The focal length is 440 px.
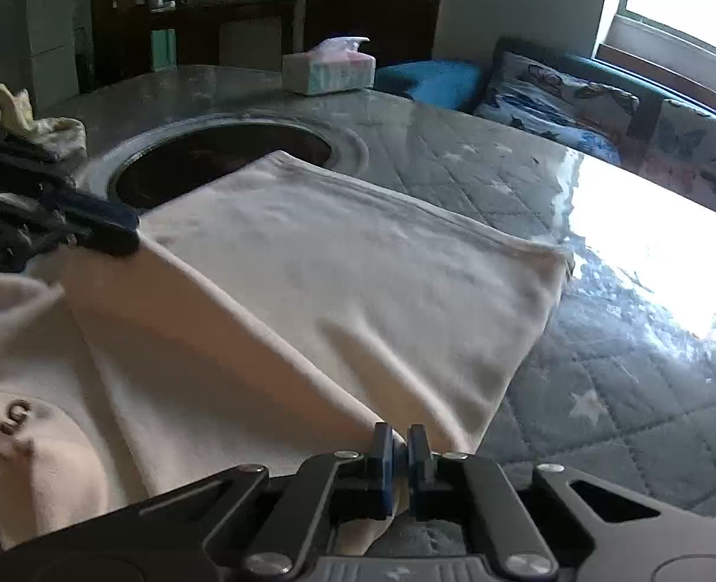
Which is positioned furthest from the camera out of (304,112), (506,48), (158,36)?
(158,36)

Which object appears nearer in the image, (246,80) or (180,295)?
(180,295)

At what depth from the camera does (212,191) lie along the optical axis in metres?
0.352

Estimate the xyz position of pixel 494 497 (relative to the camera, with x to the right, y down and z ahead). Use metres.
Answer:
(0.024, 0.037, 0.071)

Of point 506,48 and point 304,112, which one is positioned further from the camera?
point 506,48

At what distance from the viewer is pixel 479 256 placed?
297 millimetres

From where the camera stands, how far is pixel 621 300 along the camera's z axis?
0.909 ft

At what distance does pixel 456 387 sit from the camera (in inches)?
7.97

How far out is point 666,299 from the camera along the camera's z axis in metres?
0.284

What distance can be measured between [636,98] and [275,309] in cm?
183.2

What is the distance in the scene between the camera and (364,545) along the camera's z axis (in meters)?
0.131

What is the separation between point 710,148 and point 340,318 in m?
1.801

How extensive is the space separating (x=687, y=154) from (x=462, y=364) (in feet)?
5.733

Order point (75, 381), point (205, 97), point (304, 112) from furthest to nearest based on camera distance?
point (205, 97) → point (304, 112) → point (75, 381)

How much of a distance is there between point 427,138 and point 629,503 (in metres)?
0.488

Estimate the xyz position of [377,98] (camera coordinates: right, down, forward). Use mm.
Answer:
(24, -294, 629)

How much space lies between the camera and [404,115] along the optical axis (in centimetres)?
56.6

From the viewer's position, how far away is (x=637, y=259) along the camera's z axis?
324 millimetres

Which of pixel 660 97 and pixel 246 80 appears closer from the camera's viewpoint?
pixel 246 80

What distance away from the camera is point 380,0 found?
2.224 meters

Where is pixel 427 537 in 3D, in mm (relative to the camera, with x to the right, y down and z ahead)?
(26, 94, 149)

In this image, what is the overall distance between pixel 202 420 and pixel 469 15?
2.233m

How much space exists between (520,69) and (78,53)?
4.250m
